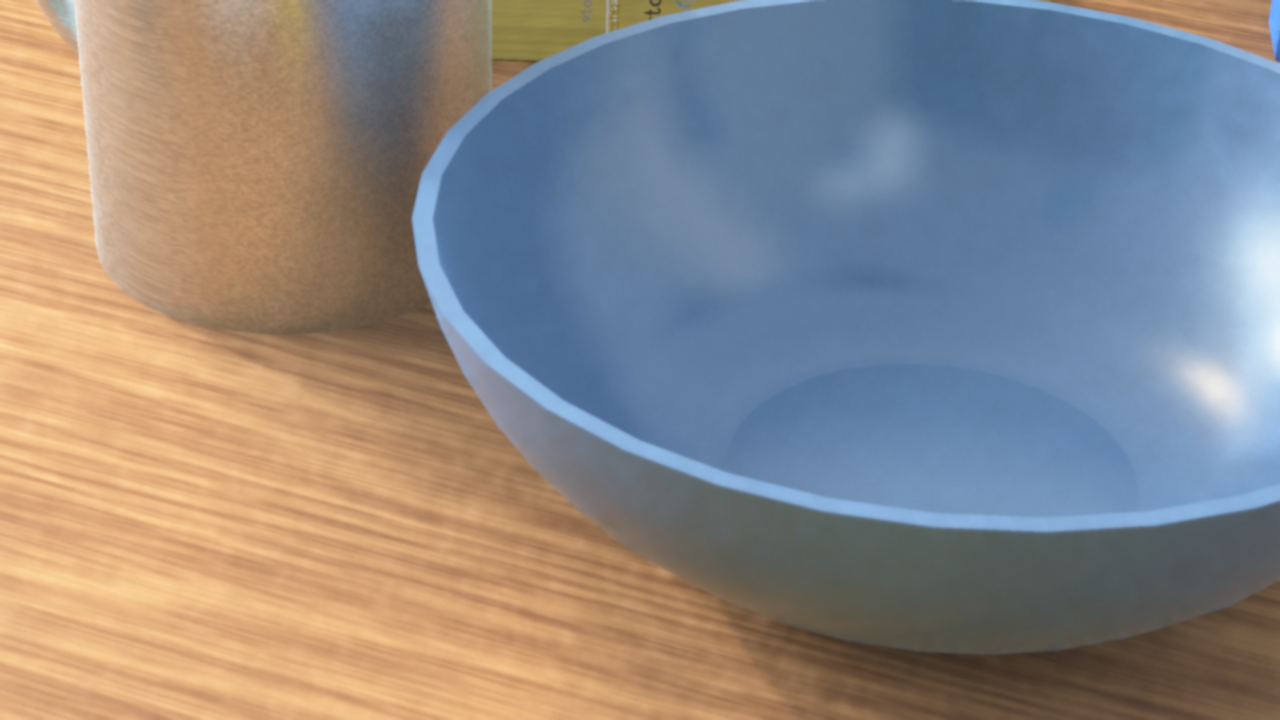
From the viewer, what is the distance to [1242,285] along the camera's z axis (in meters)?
0.459

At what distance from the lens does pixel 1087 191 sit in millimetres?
478

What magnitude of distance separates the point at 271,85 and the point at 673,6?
128mm

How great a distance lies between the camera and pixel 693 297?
1.533ft

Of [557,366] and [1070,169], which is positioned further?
[1070,169]

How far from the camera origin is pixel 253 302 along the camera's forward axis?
474mm

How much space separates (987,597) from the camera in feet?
1.180

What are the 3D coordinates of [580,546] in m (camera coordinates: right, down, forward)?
(-0.009, 0.028, 0.428)

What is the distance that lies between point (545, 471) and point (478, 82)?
11.2cm

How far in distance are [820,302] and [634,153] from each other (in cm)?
4.0

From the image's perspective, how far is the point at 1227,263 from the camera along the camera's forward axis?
462 mm

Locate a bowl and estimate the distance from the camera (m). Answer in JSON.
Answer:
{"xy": [887, 310], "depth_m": 0.476}

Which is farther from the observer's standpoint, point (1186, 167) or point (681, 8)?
point (681, 8)

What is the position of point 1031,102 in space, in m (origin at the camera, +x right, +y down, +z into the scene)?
(0.067, -0.044, 0.481)

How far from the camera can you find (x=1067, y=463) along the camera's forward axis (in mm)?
443

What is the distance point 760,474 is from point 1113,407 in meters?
0.061

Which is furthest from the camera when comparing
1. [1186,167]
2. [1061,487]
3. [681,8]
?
[681,8]

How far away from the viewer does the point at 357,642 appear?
406 millimetres
